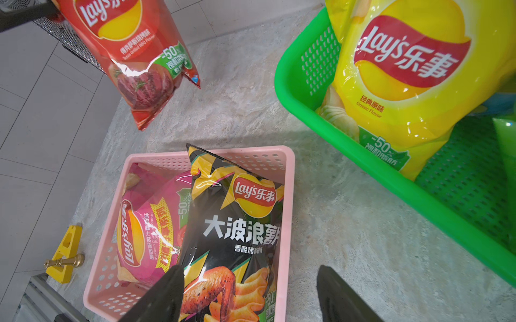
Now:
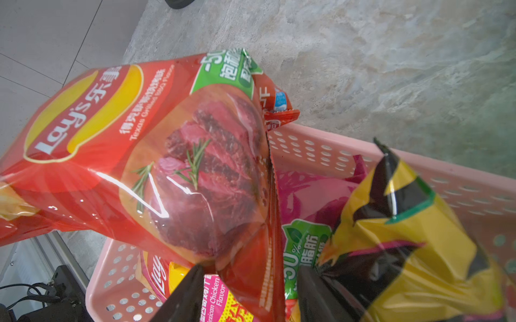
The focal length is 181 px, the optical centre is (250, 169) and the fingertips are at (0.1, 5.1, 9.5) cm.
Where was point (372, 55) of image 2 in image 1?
[240, 108]
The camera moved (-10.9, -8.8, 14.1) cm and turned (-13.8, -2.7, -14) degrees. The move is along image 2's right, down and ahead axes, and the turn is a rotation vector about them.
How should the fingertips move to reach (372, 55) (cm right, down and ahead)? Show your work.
Same point in image 1: (240, 108)
Lens distortion: small
With the camera's turn undone = (240, 108) rotated by (13.8, 2.7, 14) degrees = (270, 55)
Disparity in x = 270 - 372 = -102 px
Pixels from centre = 270 - 250 = 20 px
Depth = (focal length × move right - pixels from centre × move ahead) / disparity = (181 × (-10.9) - 20 × 14.1) / (-102) = (-1972.9 - 282) / (-102) = -2254.9 / (-102) = 22.1 cm
Right of the camera ≈ 14.9 cm
Down from the camera ≈ -13.0 cm
From the fingertips = (right, down, depth) - fingertips = (14.9, -13.0, 22.1) - (0.1, 5.1, 9.5) = (14.8, -18.1, 12.6) cm
Would the fingertips close on that exact spot? no
